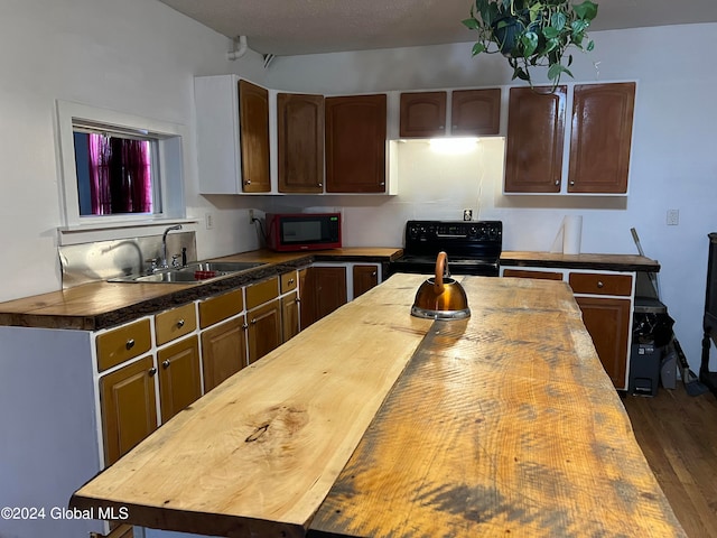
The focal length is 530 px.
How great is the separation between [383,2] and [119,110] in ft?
5.31

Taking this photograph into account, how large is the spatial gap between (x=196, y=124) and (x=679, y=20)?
324 centimetres

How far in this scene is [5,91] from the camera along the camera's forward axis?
7.22ft

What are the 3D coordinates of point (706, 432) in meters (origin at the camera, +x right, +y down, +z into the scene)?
(1.95, 0.91, 2.99)

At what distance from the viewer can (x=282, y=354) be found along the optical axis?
4.75 feet

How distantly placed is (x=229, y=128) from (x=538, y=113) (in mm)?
2059

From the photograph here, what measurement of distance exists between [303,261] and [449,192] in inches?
51.6

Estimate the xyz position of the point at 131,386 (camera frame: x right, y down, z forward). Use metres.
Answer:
(-0.91, 0.47, 2.13)

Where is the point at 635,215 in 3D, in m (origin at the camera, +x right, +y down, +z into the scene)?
(1.97, -0.38, 3.80)

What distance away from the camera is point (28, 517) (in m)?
2.14

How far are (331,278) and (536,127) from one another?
1747 millimetres

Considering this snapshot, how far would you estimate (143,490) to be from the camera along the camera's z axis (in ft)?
2.61

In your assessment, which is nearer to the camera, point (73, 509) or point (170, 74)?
point (73, 509)

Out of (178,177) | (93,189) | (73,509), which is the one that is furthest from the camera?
(178,177)

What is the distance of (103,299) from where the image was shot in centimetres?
220

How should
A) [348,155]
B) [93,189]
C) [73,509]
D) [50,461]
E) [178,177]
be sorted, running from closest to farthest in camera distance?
1. [73,509]
2. [50,461]
3. [93,189]
4. [178,177]
5. [348,155]

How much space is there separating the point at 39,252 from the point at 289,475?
207 cm

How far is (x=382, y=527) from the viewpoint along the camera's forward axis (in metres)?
0.70

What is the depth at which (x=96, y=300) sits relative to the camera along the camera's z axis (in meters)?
2.18

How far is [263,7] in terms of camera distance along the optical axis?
127 inches

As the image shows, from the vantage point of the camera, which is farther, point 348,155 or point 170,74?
point 348,155

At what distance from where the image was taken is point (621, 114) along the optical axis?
348cm

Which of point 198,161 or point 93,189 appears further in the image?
point 198,161
